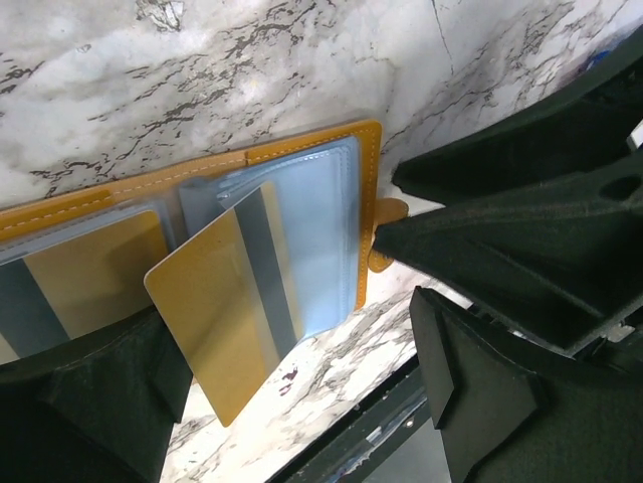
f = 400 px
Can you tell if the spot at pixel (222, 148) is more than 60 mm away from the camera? Yep
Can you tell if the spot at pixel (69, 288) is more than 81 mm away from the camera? Yep
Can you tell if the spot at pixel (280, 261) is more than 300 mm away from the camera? Nope
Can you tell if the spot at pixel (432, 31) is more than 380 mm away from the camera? Nope
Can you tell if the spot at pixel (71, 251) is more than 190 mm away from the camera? Nope
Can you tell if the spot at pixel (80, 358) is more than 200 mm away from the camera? Nope
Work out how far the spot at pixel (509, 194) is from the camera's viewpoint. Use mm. 127
